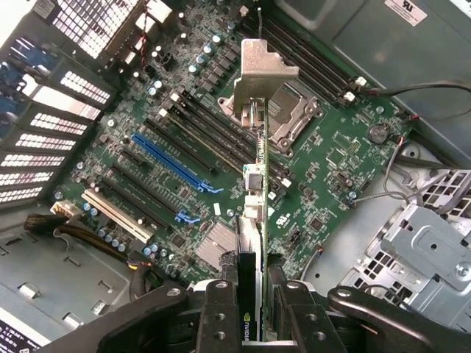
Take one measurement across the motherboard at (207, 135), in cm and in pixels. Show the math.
Real size ≈ 28.5 cm
Endpoints: (128, 82), (338, 225)
Apparent size = √((338 − 128)² + (225 − 82)²) = 254 px
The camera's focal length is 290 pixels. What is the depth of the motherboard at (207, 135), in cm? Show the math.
Distance = focal length × real size / apparent size = 290 × 28.5 / 254 = 32.5 cm
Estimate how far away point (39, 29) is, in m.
0.185
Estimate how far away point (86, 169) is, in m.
0.320
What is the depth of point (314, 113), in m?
0.320
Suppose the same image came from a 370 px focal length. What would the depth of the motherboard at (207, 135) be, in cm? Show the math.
Distance = focal length × real size / apparent size = 370 × 28.5 / 254 = 41.5 cm
